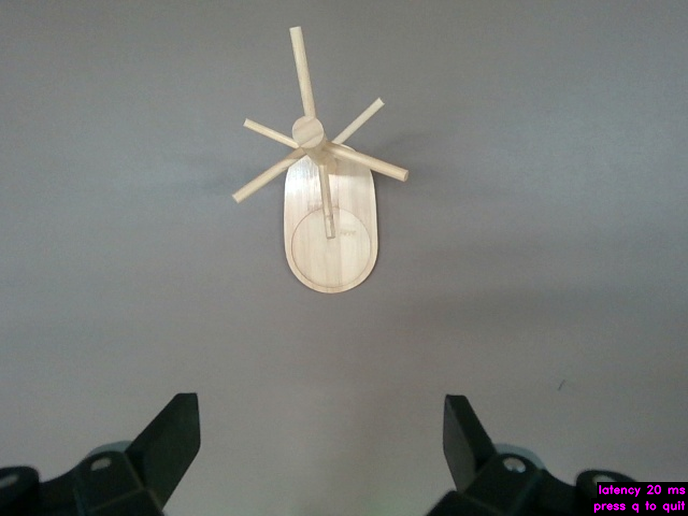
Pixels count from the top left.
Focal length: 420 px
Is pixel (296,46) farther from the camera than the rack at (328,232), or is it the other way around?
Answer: The rack at (328,232).
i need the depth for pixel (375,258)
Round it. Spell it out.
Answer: Sixty-two centimetres.
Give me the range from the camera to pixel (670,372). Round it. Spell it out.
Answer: Sixty-four centimetres.
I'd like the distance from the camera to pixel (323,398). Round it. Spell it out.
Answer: Sixty-six centimetres.
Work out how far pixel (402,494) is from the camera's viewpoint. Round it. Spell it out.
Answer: Sixty-eight centimetres.
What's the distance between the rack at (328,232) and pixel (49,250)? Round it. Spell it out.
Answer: Forty-eight centimetres.
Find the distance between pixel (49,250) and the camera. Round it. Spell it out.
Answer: Sixty-three centimetres.
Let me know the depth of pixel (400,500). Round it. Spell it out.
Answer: Sixty-eight centimetres.
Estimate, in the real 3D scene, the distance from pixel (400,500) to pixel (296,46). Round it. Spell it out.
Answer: Sixty-eight centimetres.
